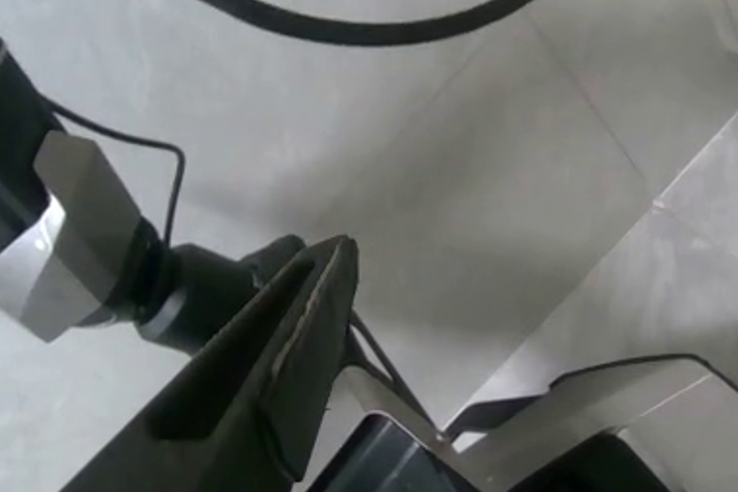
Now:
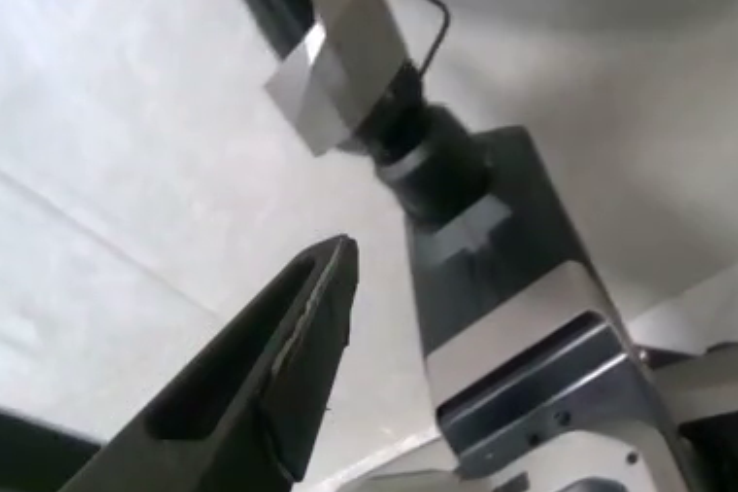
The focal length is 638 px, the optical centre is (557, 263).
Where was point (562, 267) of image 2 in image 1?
[340, 375]
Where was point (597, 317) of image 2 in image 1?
[380, 418]
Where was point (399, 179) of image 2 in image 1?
[164, 333]
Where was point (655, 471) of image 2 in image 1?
out of view
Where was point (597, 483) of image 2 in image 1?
out of view
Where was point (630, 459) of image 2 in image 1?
out of view
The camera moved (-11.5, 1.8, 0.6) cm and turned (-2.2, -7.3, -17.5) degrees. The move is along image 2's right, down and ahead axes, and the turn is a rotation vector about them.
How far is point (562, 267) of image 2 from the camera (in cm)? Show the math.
In image 1: (340, 375)
Lens distortion: small
With the camera's turn undone = (340, 375) rotated by (2.2, 7.3, 17.5) degrees = (408, 291)
Shift in x = 408 - 562 = -154 px
Pixels from centre = 408 - 557 = -149 px
Depth = (focal length · move right - pixels from centre · move ahead) / shift = (638 · (-11.5) - (-149) · 0.6) / (-154) = (-7337 - (-89.4)) / (-154) = -7247.6 / (-154) = 47.1 cm
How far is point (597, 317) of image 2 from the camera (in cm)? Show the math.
In image 1: (380, 418)
Lens distortion: small
With the camera's turn undone = (380, 418) rotated by (2.2, 7.3, 17.5) degrees = (432, 342)
Shift in x = 432 - 597 = -165 px
Pixels from centre = 432 - 557 = -125 px
Depth = (focal length · move right - pixels from centre · move ahead) / shift = (638 · (-11.5) - (-125) · 0.6) / (-165) = (-7337 - (-75)) / (-165) = -7262 / (-165) = 44.0 cm
